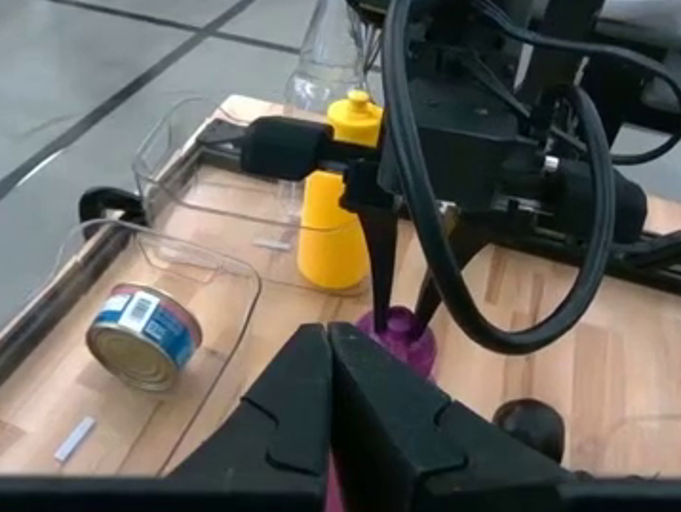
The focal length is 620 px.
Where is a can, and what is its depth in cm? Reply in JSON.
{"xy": [145, 334], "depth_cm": 45.6}
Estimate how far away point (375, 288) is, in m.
0.319
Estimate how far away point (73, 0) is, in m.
3.454
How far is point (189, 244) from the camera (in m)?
0.650
